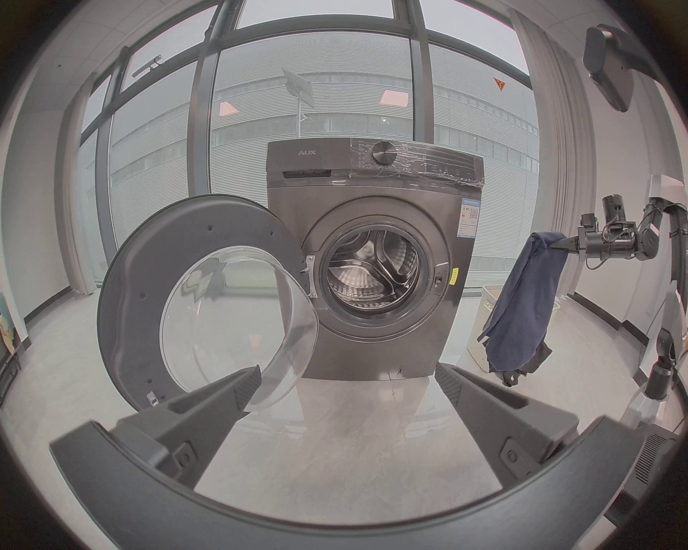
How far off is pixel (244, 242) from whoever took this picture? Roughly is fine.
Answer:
29cm.
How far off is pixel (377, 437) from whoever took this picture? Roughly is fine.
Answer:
48cm.
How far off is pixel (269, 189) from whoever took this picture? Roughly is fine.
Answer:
43cm.
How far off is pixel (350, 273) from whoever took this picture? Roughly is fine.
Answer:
84cm.
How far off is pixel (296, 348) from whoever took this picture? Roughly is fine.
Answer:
40cm.
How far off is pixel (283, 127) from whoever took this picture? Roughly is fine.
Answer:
97cm.
